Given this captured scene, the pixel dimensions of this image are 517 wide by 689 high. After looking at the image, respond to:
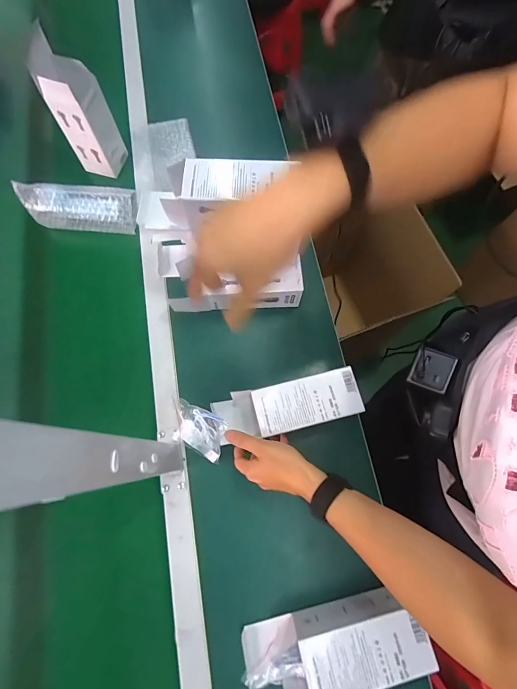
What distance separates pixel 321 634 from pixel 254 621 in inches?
4.37

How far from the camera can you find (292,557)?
0.519m

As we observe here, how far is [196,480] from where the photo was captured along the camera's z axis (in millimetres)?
545

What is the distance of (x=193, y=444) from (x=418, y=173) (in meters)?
0.473

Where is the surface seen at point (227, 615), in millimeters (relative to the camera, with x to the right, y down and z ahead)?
(-45, 398, 495)

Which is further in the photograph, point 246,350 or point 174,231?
point 246,350

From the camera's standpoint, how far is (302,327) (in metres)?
0.637

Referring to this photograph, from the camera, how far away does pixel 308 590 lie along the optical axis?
1.661ft

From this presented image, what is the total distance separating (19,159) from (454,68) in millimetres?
999

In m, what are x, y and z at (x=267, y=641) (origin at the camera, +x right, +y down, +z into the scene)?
(0.013, 0.412, 0.469)

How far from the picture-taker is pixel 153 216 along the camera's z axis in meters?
0.518

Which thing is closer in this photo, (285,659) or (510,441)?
(510,441)

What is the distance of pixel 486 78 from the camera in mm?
271

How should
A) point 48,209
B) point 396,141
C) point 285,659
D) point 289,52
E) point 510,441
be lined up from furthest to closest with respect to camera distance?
point 289,52 > point 48,209 > point 285,659 > point 396,141 > point 510,441

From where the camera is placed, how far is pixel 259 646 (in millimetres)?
465

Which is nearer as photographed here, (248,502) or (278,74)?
(248,502)

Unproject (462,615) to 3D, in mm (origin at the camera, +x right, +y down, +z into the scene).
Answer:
(179, 238, 297)

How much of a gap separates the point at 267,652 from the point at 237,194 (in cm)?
62.4

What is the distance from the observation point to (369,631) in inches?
16.88

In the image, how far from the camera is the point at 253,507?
53.9cm

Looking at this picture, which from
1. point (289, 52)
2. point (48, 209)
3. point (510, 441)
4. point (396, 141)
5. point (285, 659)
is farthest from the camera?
point (289, 52)

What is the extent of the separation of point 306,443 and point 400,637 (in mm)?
272

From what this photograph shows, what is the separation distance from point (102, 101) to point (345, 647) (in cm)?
92.1
